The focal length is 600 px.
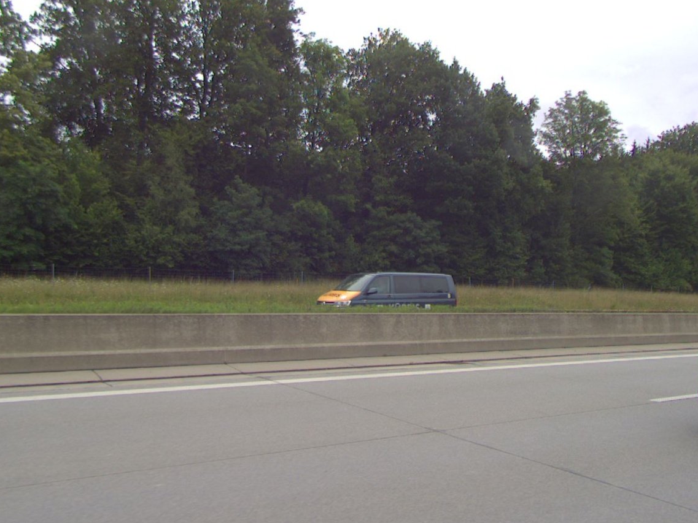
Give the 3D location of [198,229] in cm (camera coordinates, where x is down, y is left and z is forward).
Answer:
(-248, 1193, 4719)

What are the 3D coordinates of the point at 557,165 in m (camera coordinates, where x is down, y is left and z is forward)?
(-11.27, -25.42, 76.81)

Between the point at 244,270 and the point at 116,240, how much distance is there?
32.9 feet

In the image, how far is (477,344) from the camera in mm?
15225

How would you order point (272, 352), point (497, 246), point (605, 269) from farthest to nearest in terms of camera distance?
point (605, 269) → point (497, 246) → point (272, 352)

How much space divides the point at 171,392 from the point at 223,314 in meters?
3.54

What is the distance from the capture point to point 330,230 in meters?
59.7

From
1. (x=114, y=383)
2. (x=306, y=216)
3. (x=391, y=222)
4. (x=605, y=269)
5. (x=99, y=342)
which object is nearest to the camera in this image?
(x=114, y=383)

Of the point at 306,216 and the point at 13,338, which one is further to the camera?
the point at 306,216

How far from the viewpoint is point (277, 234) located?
51.3 meters

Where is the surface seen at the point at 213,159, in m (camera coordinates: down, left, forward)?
(-8.46, 11.62, 51.58)

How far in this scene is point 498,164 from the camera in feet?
199

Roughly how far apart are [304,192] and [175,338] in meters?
47.1

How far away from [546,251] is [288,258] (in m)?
35.3

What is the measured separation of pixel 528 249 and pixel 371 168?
2341 cm

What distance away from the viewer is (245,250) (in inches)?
1904

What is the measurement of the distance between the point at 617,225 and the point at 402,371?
80.2 meters

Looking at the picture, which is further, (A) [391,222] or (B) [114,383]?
(A) [391,222]

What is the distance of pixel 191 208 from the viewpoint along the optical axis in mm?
45826

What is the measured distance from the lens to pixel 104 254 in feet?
142

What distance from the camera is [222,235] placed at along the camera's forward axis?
155ft

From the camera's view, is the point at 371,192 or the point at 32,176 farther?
the point at 371,192

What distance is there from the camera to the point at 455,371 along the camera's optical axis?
11.0 meters
